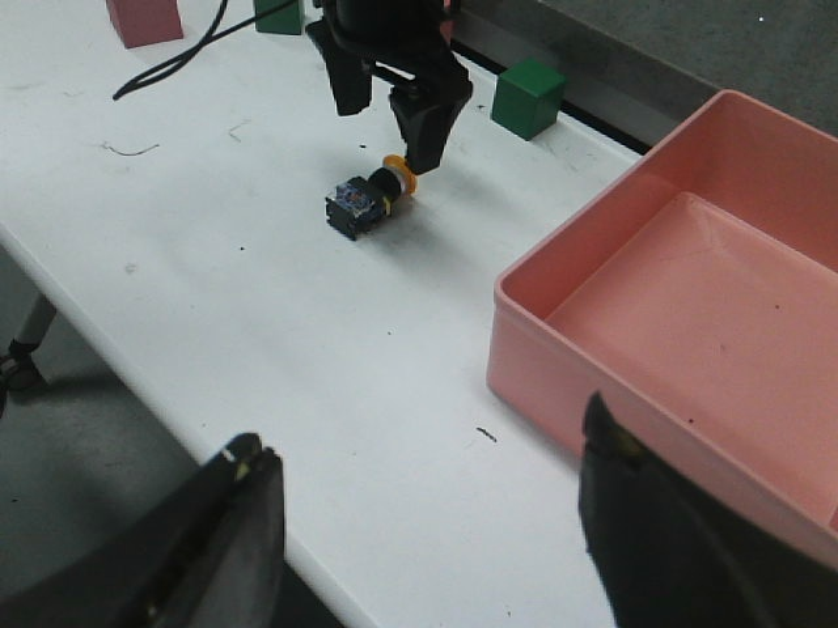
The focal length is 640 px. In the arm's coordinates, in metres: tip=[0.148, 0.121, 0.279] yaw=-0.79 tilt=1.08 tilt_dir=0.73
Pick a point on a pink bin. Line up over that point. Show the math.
Pink bin: pixel (682, 297)
Where the gripper would land: below the image
Error right in the image ≈ 0.226 m
Error up in the image ≈ 0.281 m
Image right, in the arm's axes = (cos(yaw), sin(yaw)) = (cos(-0.79), sin(-0.79)) = (0.704, -0.710)
Image up, in the arm's axes = (-sin(yaw), cos(yaw)) = (0.710, 0.704)
Move = error right × image right + error up × image up = 0.226 × (0.704, -0.710) + 0.281 × (0.710, 0.704) = (0.359, 0.037) m
Goal = tip + move = (0.148, 0.121) + (0.359, 0.037) = (0.507, 0.158) m
Distance to move = √(0.359² + 0.037²) = 0.361 m
Lined up before the move (within 0.02 m)? 0.361 ≥ 0.02, so no
